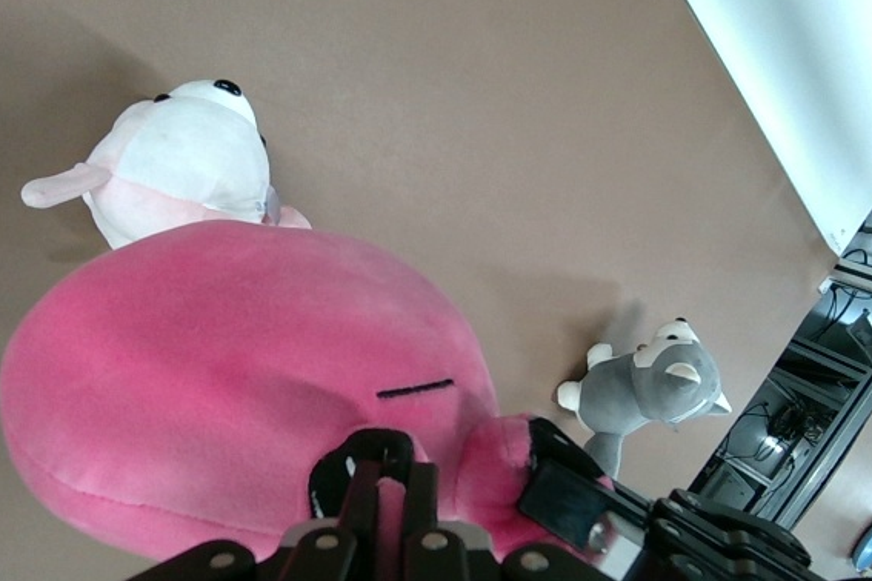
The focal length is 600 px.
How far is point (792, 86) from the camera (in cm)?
83.8
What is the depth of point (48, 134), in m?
0.427
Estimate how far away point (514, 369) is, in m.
0.762
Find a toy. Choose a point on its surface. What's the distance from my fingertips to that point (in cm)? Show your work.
Where the fingertips would meet: pixel (394, 519), depth ≈ 16.4 cm
Toy: pixel (668, 383), depth ≈ 71.7 cm
Forward = object depth - fingertip depth = 71.7 - 16.4 = 55.3 cm
Right of the fingertips ≈ 29.5 cm
Down from the fingertips ≈ 4.6 cm
Straight-line distance = sqrt(forward^2 + right^2 + down^2) = sqrt(55.3^2 + 29.5^2 + 4.6^2) = 62.8 cm
